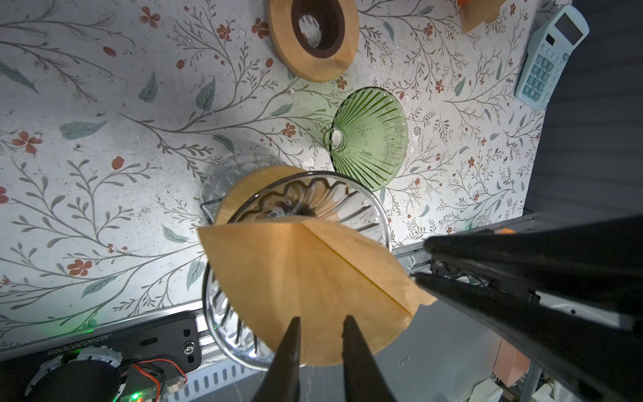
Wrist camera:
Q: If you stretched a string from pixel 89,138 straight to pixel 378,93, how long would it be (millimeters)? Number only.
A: 258
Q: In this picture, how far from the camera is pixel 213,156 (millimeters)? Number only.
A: 235
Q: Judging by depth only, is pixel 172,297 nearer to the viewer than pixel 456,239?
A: no
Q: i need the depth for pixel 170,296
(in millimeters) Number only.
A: 247
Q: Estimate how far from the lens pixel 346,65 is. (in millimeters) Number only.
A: 251
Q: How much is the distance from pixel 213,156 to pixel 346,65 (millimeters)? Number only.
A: 172
